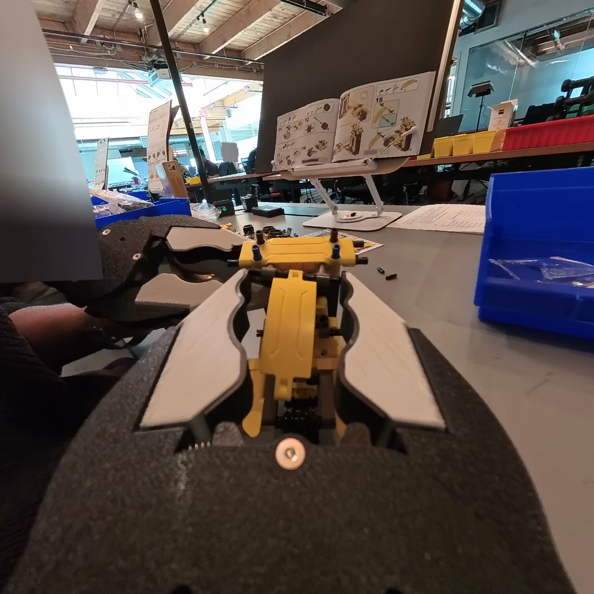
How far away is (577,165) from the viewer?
4.500ft

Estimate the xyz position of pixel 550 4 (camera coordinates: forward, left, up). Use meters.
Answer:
(4.336, -4.416, 5.089)

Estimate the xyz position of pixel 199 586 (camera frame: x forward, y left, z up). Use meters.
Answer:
(0.037, 0.015, -0.043)

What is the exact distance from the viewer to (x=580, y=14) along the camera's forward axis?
4231mm

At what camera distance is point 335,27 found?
0.51 m

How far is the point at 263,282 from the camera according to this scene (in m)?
0.15

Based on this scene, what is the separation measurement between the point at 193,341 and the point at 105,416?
0.098 feet

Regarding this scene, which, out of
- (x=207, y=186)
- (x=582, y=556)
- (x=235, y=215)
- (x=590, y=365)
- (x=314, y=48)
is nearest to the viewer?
(x=582, y=556)

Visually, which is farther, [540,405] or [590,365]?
[590,365]

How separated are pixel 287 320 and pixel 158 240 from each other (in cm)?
13.3

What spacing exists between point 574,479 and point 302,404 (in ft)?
0.50

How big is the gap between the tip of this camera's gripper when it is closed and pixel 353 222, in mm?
533

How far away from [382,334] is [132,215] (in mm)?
743

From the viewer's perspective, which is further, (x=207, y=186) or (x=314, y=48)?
(x=207, y=186)

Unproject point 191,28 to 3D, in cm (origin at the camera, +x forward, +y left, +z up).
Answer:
(499.1, 212.2, 536.9)

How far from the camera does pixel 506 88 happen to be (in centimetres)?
487.5

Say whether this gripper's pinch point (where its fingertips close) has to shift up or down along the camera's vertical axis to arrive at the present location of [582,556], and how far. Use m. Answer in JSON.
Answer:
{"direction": "down", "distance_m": 0.129}

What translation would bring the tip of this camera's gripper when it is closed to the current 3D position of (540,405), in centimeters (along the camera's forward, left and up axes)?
(1.9, -16.7, -8.9)

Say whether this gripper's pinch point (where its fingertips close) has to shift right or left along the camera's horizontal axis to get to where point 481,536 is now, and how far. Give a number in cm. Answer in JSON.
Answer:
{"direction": "right", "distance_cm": 3.1}

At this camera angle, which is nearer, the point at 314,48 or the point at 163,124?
the point at 314,48

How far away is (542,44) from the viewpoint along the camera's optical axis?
4.56 meters

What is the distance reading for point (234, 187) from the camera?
3.08 m

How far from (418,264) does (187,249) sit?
0.33 metres

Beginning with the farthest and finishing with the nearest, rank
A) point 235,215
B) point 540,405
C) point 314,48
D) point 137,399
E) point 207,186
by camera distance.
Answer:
point 207,186
point 235,215
point 314,48
point 540,405
point 137,399

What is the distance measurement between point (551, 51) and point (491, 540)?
25.780 feet

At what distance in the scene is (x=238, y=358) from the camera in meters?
0.08

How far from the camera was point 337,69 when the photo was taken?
0.51 m
